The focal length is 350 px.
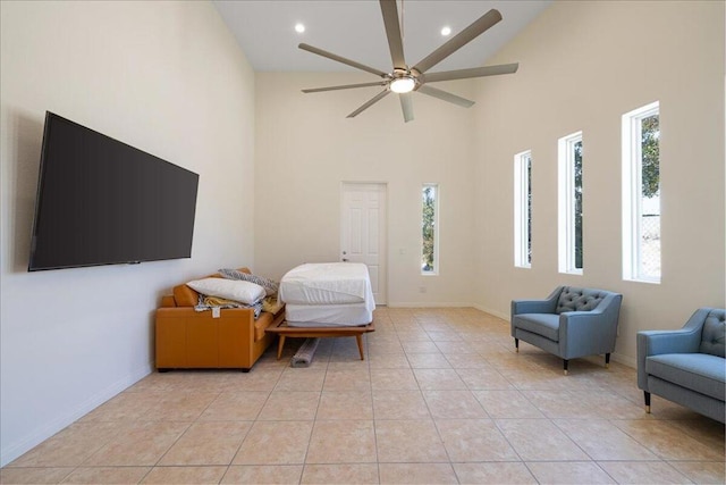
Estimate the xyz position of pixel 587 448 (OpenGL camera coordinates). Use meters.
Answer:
(1.32, -1.21, -2.04)

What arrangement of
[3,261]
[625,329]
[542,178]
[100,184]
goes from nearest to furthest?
[3,261], [100,184], [625,329], [542,178]

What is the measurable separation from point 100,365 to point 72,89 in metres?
1.92

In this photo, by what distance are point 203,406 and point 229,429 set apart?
1.53 ft

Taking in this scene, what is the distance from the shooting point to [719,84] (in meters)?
2.68

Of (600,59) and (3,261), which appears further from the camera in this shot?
(600,59)

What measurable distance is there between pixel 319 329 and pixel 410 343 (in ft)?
4.06

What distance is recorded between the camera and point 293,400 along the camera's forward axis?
8.79 ft

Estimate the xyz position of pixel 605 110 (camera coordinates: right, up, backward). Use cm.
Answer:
(256, 139, -369)

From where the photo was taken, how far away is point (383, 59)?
577cm

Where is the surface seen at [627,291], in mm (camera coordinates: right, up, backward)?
(2603, -479, -3424)

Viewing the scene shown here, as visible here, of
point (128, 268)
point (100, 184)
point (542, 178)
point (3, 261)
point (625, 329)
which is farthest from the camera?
point (542, 178)

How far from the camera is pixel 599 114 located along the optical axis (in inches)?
148

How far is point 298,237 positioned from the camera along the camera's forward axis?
20.8ft

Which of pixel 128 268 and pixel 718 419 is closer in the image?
pixel 718 419

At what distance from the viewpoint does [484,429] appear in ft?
7.34

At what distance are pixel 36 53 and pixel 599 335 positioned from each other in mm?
4713

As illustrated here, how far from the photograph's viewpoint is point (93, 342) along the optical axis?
2.49 m

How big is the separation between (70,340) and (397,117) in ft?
18.6

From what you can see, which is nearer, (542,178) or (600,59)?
(600,59)

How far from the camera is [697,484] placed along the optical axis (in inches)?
68.6

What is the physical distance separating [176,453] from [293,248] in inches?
177

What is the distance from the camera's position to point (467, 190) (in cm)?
651
